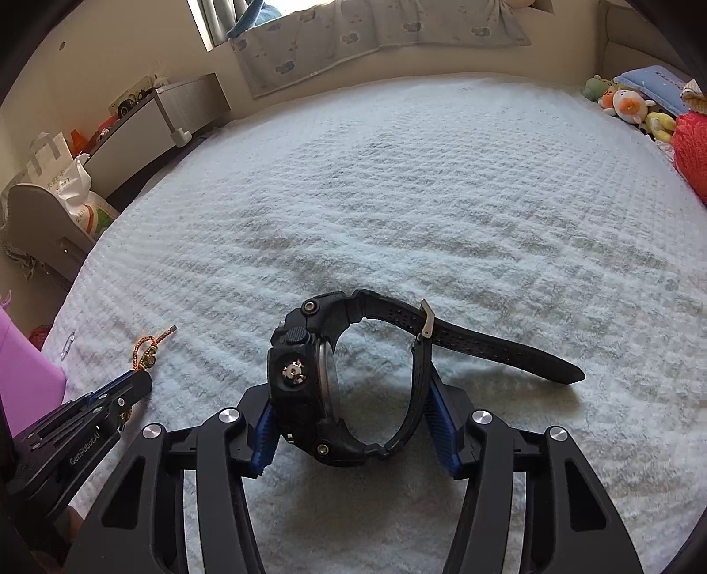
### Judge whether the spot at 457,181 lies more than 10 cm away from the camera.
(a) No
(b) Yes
(b)

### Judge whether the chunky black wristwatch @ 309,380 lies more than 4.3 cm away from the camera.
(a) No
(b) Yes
(b)

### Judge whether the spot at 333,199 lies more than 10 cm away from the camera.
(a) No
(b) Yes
(b)

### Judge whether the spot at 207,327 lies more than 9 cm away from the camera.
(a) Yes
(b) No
(a)

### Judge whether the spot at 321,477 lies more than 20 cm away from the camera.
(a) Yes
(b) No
(b)

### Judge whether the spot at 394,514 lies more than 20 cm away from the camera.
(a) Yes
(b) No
(b)

